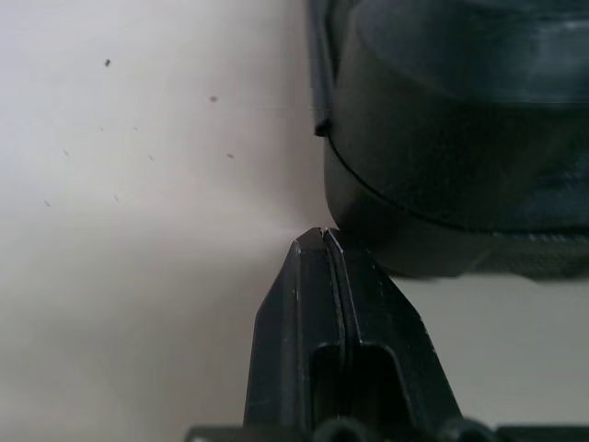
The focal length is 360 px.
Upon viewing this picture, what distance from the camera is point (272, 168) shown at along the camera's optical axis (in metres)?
0.11

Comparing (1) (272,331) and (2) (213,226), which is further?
(2) (213,226)

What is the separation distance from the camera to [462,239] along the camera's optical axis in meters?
0.07

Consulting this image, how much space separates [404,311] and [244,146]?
76 mm

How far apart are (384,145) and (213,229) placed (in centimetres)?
5.8

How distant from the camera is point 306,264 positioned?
7.2cm

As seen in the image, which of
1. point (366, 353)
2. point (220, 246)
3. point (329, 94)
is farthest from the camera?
point (220, 246)

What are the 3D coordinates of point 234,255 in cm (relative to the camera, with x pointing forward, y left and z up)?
(10.2, 1.6, -0.9)

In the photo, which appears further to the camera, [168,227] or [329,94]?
[168,227]

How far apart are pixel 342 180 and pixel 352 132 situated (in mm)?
12

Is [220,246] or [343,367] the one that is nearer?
[343,367]

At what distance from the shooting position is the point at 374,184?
0.07 meters

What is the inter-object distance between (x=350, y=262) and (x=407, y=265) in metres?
0.02

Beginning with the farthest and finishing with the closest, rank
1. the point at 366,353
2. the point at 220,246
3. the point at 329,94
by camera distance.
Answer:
the point at 220,246, the point at 329,94, the point at 366,353

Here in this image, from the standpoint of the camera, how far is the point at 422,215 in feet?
0.23

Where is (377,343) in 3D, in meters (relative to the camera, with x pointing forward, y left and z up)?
(0.058, -0.014, -0.019)

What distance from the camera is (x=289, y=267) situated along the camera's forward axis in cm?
7.3

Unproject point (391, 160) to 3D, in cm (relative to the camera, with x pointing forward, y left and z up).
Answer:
(6.7, -1.8, 1.2)

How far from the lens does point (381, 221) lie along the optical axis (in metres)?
0.08

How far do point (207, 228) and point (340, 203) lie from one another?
0.137 feet

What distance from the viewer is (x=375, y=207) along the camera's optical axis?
7.6 cm

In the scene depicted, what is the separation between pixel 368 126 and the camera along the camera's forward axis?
68mm
